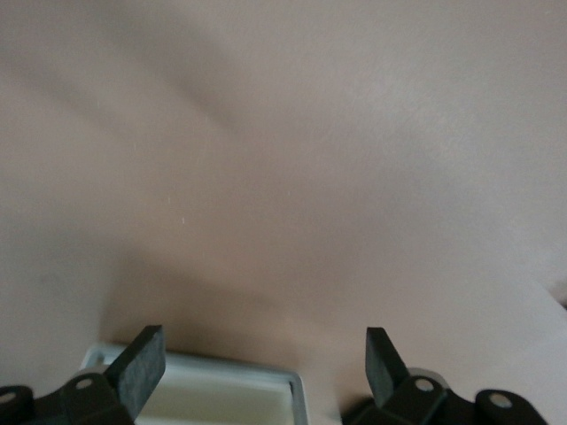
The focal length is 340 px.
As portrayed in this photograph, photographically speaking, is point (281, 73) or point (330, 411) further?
point (330, 411)

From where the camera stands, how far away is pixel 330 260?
0.386 metres

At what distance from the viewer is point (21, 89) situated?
0.269 m

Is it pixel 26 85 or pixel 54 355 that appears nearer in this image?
pixel 26 85

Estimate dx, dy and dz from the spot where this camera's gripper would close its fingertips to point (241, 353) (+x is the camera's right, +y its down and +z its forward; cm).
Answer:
(-5.0, 12.4, 29.9)

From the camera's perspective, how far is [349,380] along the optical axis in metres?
0.515

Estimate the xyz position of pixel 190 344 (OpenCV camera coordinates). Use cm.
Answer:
(-12.6, 16.8, 44.7)

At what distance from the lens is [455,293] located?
1.407 ft

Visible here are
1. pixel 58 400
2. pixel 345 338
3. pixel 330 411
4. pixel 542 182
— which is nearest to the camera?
pixel 58 400

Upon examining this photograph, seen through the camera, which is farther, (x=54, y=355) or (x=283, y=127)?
(x=54, y=355)

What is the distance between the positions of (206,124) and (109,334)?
11.91 inches

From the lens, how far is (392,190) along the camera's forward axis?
342 mm

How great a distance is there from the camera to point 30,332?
0.413 metres

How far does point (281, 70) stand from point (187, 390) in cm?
41.4

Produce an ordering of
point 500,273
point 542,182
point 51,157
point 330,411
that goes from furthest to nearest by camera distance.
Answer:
point 330,411 → point 500,273 → point 542,182 → point 51,157

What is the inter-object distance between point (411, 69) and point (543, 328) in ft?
1.408

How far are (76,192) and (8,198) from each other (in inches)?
2.50

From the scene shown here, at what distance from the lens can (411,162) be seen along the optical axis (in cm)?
32.7

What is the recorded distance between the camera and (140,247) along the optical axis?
1.174 ft

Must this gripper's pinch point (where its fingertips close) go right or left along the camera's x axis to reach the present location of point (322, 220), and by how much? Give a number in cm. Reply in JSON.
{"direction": "right", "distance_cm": 4.7}

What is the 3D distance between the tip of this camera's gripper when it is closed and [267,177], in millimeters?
189

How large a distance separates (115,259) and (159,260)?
1.78 inches

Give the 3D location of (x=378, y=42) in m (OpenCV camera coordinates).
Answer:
(0.073, -0.137, 0.269)

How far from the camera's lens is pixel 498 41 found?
0.274 metres

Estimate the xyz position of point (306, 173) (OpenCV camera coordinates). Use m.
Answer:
(0.020, -0.040, 0.325)

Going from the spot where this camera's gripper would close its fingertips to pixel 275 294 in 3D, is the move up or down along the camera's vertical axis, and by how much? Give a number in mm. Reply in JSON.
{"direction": "down", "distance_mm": 30}

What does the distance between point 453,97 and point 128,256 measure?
35.1cm
